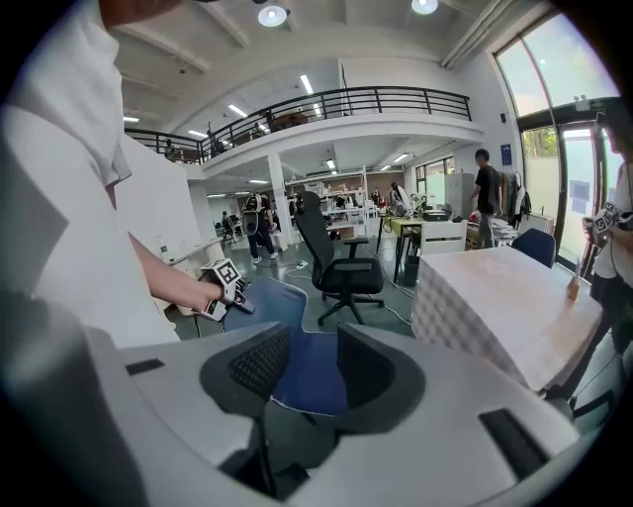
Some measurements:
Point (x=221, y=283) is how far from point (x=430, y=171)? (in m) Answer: 7.18
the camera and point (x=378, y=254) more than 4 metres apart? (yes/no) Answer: no
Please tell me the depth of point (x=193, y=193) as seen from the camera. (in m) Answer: 4.11
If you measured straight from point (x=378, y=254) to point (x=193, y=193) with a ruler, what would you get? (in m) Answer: 5.89
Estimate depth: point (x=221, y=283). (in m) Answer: 0.36
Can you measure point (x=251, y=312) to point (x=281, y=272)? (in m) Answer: 2.09
